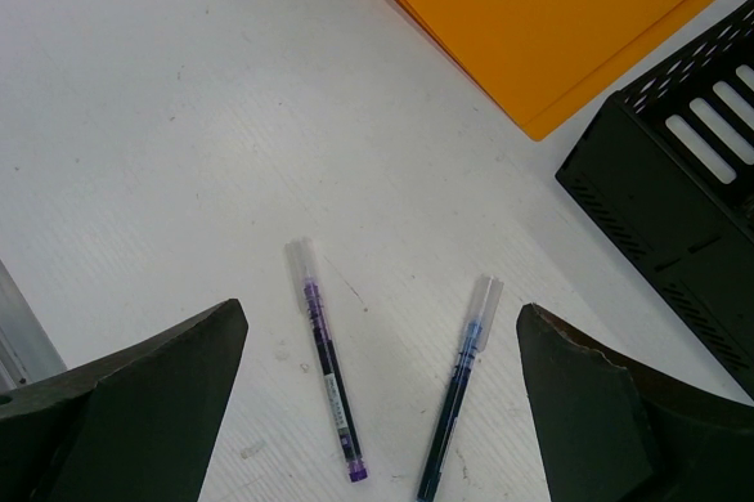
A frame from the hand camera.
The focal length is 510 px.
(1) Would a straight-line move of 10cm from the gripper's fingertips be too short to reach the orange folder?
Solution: Yes.
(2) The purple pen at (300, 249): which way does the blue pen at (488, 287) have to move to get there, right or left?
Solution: left
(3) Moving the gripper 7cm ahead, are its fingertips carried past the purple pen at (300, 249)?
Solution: No.
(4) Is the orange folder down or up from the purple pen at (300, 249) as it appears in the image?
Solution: up
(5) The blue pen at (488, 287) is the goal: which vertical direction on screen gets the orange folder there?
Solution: down
